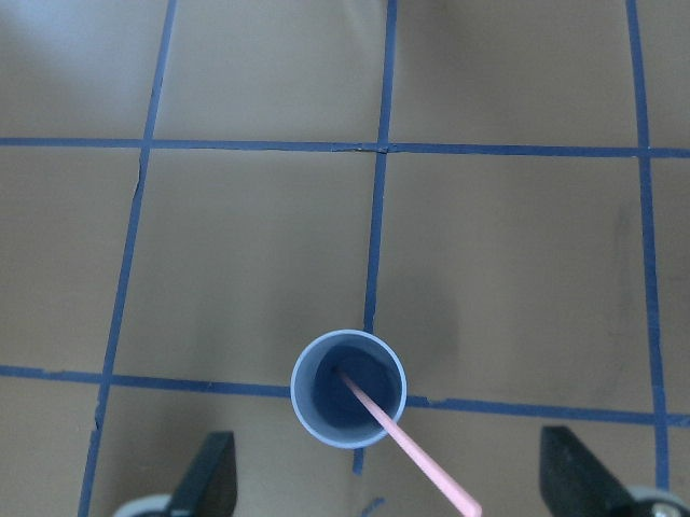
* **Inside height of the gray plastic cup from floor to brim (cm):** 10cm
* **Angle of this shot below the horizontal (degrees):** 76 degrees
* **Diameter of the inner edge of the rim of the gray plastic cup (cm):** 7cm
